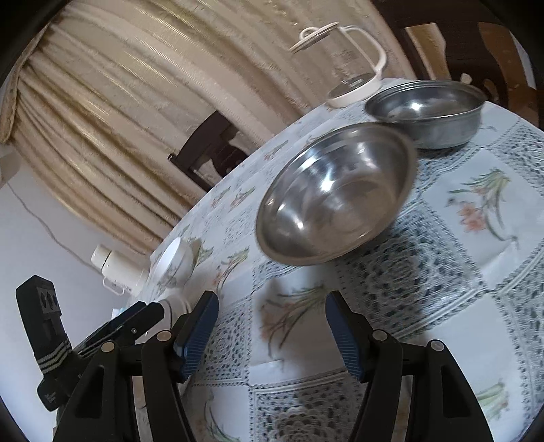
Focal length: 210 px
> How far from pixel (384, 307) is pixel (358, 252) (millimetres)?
56 millimetres
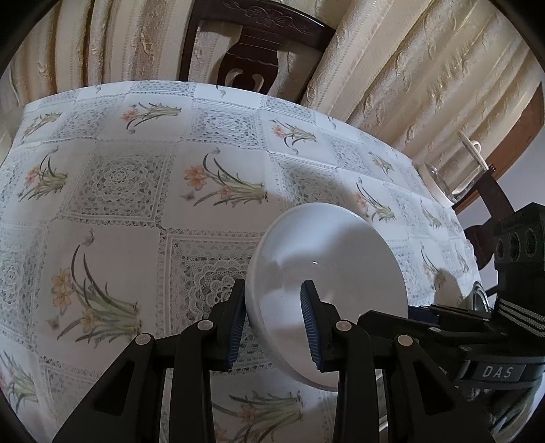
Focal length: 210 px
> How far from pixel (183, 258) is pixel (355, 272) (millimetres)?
127 millimetres
